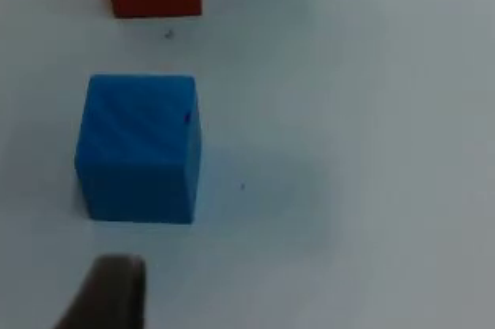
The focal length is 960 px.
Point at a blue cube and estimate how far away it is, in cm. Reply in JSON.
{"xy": [139, 138], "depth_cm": 41.7}
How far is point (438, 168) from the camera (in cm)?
45.6
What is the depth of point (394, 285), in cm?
41.8
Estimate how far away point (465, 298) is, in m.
0.41
